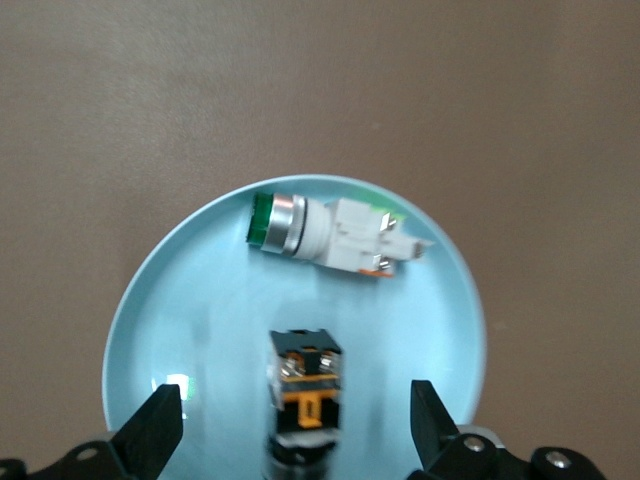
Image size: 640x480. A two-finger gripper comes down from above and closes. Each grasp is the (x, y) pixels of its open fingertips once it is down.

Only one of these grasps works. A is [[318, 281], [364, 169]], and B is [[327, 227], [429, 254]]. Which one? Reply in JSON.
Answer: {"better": "A", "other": "too_narrow"}

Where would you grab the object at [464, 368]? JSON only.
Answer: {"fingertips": [[321, 287], [339, 156]]}

